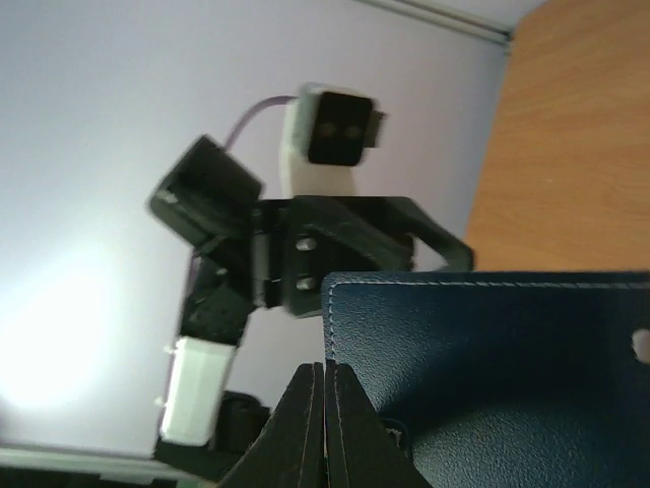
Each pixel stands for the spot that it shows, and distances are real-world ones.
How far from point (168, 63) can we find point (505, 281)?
77.1cm

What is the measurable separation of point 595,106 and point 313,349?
2.130 ft

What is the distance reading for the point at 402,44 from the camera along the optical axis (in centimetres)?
78.4

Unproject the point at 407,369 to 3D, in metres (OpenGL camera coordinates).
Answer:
(0.024, -0.036, -0.111)

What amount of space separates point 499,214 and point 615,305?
628 millimetres

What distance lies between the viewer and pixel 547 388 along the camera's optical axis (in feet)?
0.36

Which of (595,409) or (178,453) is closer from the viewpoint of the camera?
(595,409)

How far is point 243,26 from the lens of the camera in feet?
2.41

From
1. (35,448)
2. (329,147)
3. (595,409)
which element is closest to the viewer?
(595,409)

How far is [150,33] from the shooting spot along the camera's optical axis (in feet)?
2.33

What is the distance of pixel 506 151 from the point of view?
27.85 inches

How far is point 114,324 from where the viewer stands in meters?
0.78

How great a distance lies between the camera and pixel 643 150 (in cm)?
44.5

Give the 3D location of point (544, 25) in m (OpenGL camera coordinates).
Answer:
(0.374, 0.360, -0.662)

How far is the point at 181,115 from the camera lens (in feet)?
2.43

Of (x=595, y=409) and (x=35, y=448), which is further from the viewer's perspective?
(x=35, y=448)

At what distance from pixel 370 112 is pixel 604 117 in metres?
0.44

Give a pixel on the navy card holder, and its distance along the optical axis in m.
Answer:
(508, 377), 0.110 m
